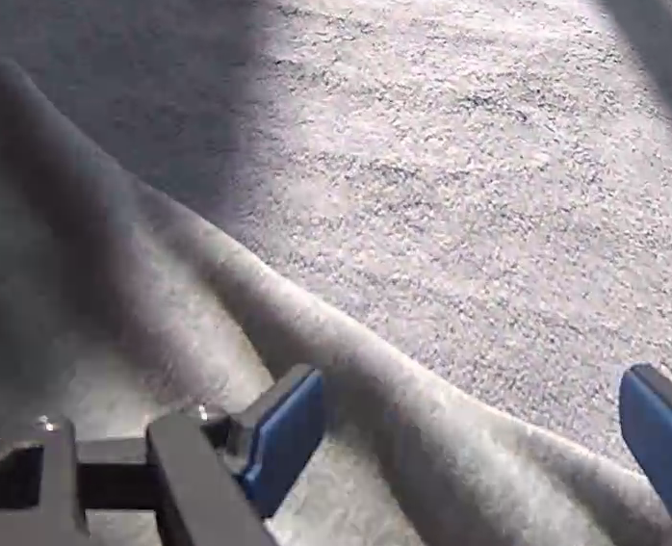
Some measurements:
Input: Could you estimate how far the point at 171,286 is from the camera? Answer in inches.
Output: 8.3 inches
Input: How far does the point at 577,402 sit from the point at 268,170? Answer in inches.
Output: 5.8 inches
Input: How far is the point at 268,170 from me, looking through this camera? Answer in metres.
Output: 0.280 metres
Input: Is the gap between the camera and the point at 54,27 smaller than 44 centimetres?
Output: yep
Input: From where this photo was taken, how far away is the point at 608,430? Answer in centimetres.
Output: 20.4 centimetres
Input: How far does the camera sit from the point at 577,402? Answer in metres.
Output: 0.211 metres
